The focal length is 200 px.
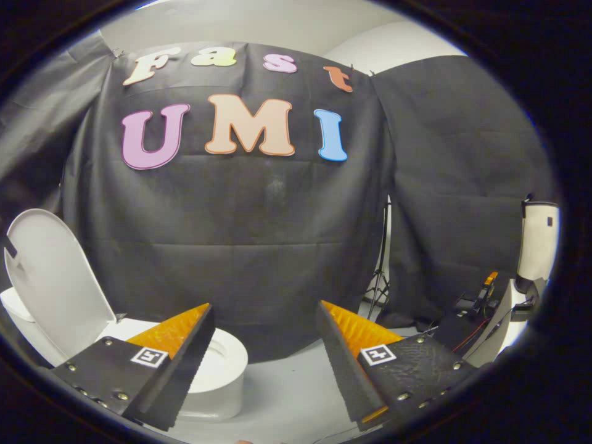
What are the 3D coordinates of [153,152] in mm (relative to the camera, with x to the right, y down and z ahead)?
(-542, -329, 605)

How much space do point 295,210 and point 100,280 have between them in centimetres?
99.3

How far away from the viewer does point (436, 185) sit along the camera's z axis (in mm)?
878

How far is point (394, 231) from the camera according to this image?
111.3 cm

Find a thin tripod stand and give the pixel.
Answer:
(379, 278)

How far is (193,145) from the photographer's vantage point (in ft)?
2.169

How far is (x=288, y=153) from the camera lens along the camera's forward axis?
2.632ft

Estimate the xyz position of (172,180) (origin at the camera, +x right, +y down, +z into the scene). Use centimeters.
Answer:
(-46.0, -19.0, 65.2)

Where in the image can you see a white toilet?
[222, 377]

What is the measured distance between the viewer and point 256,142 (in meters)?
0.748

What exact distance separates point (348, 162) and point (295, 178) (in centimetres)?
29.8

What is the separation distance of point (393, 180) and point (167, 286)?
1.313 m

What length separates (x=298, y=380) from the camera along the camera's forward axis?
0.693 metres

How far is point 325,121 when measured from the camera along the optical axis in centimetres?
84.6

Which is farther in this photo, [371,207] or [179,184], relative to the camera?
[371,207]

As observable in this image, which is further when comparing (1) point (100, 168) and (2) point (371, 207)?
(2) point (371, 207)

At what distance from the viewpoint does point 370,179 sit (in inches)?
38.29

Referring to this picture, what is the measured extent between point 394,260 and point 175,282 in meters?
1.182

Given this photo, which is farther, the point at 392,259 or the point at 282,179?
the point at 392,259
